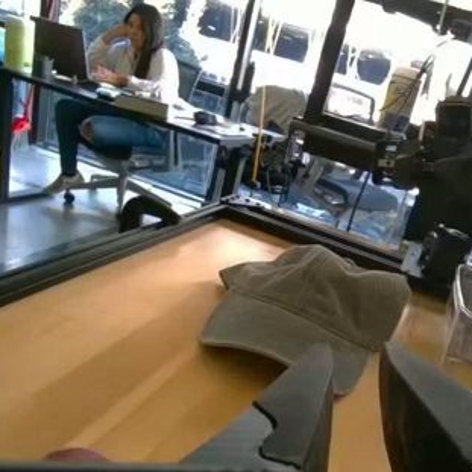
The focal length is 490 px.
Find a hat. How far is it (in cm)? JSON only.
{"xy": [305, 301], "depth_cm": 47.7}
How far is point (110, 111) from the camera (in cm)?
214.9
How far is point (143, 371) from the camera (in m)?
0.389
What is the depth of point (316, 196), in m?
2.974
